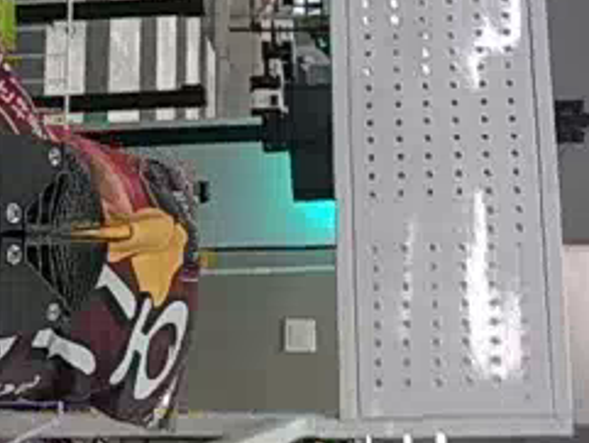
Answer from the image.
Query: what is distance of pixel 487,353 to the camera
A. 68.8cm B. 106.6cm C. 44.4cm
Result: C
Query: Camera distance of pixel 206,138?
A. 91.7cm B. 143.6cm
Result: B
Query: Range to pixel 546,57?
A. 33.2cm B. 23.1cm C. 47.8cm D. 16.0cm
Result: C
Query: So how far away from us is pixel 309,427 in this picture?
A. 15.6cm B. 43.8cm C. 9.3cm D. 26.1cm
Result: B
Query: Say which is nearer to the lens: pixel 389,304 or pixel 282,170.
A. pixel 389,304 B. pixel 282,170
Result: A
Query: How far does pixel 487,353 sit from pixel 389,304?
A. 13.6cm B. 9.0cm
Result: B
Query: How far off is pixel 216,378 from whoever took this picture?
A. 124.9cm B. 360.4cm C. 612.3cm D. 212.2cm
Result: D
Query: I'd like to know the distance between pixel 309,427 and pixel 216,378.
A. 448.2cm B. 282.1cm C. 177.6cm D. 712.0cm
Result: C
